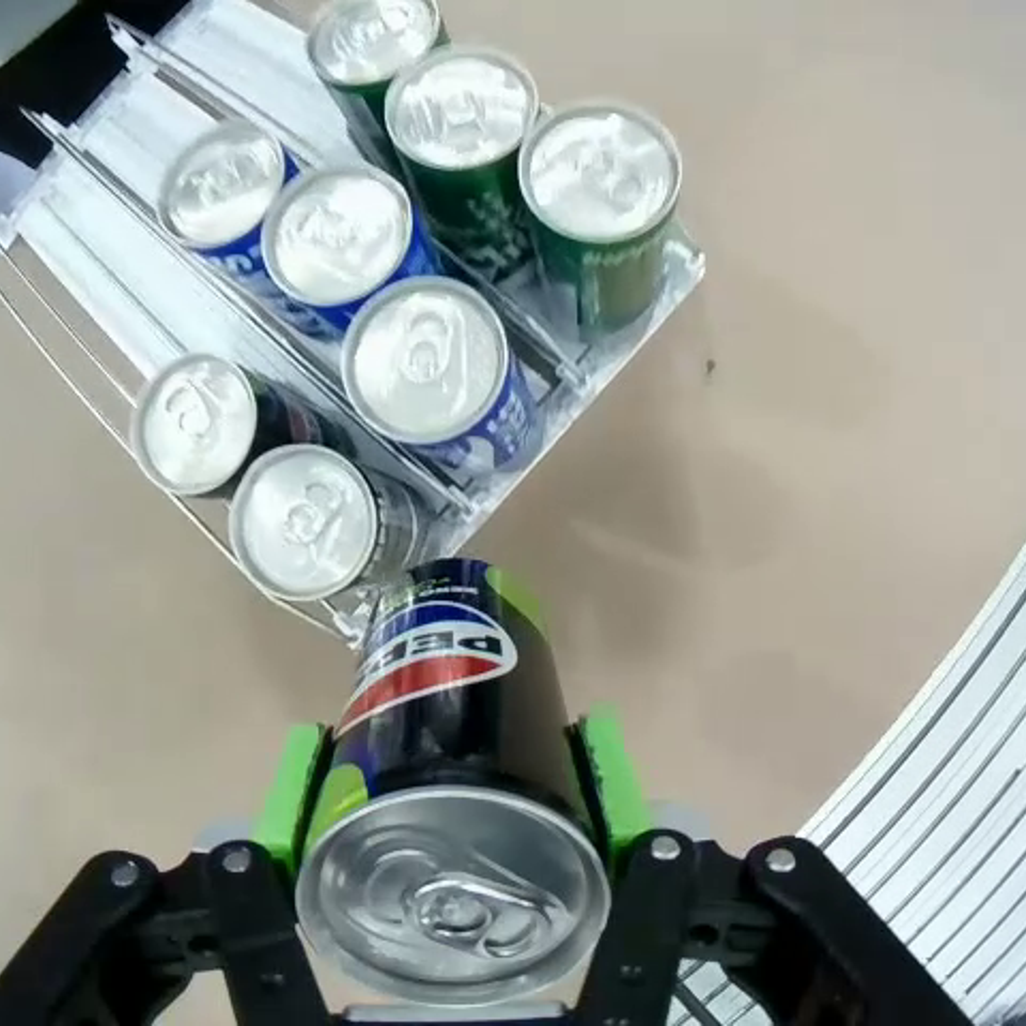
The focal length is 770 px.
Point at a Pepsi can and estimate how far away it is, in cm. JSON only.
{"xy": [347, 234], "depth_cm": 24.0}
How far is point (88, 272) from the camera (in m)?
0.41
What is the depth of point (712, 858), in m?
0.10
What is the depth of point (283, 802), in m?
0.12
